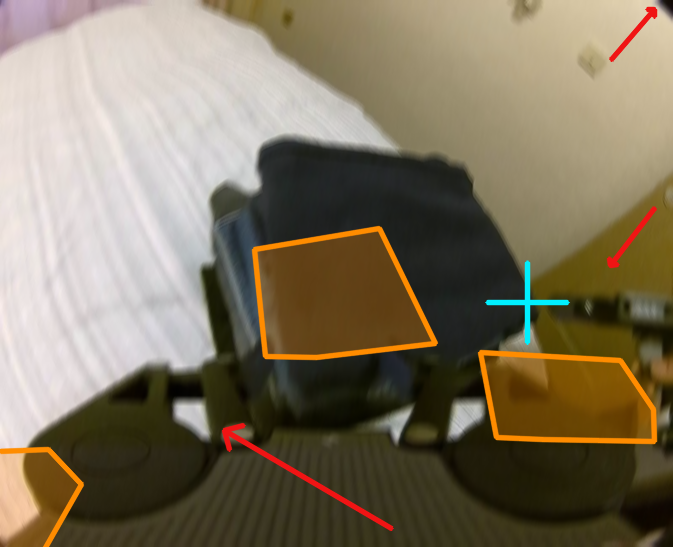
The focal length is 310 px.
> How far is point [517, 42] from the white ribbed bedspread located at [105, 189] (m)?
about 1.298 m
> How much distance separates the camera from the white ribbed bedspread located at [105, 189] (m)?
about 0.321 m
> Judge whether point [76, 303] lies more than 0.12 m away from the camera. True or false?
true
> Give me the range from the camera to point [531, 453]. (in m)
about 0.047 m
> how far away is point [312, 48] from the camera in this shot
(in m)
about 1.285 m
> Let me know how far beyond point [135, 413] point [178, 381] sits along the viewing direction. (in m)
about 0.024 m
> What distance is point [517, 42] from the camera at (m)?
about 0.747 m
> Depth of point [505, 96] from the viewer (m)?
about 0.904 m
